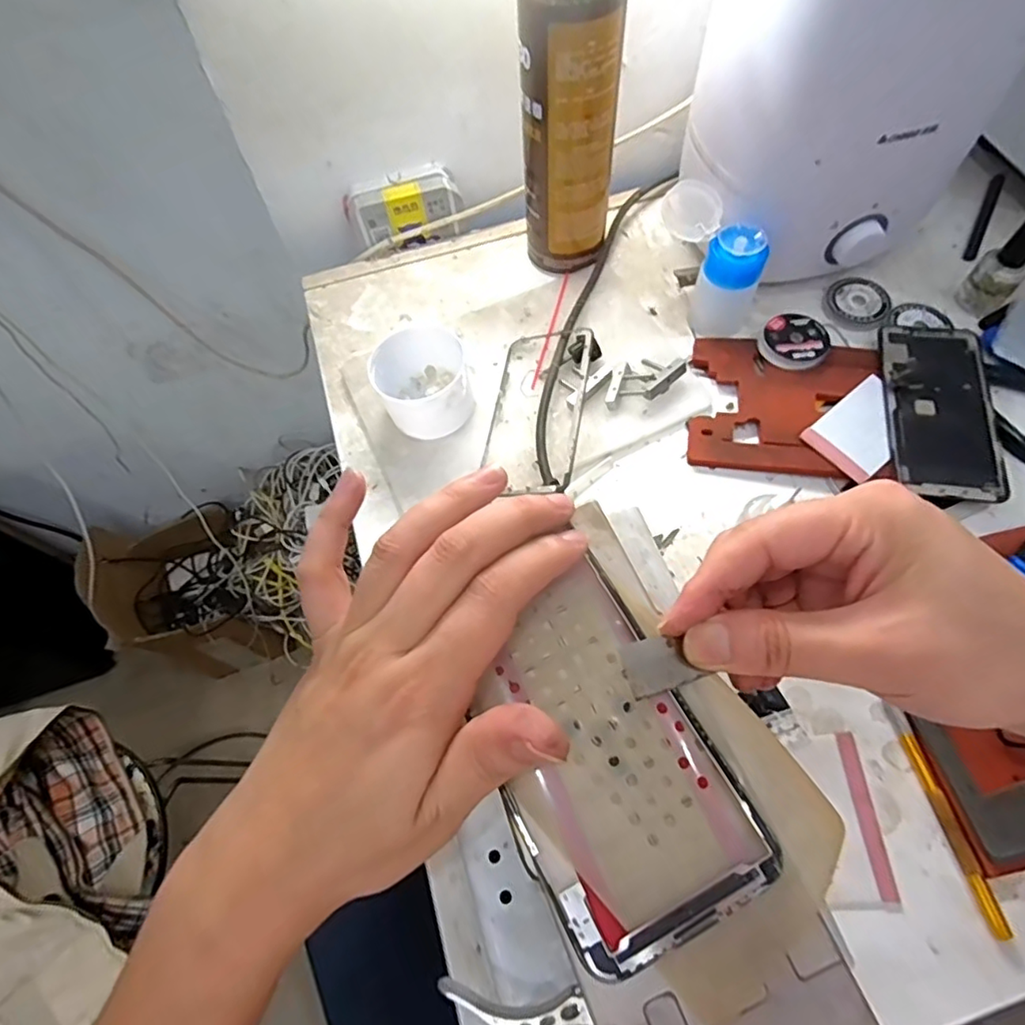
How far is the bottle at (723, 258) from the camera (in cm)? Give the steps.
Endpoints: (691, 179), (732, 336)
Real span ≈ 12.2 cm
Apparent span = √((732 − 691)² + (336 − 179)²) = 162 px
Focal length ≈ 590 px
Distance = focal length × real span ÷ apparent span = 590 × 12.2 ÷ 162 = 44.4 cm
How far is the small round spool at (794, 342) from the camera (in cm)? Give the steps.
Endpoints: (757, 342), (831, 342)
Real span ≈ 5.5 cm
Apparent span = 831 − 757 = 74 px
Distance = focal length × real span ÷ apparent span = 590 × 5.5 ÷ 74 = 43.9 cm
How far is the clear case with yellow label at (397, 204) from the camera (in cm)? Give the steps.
Endpoints: (349, 220), (454, 180)
Real span ≈ 9.6 cm
Apparent span = √((454 − 349)² + (220 − 180)²) = 112 px
Distance = focal length × real span ÷ apparent span = 590 × 9.6 ÷ 112 = 50.6 cm
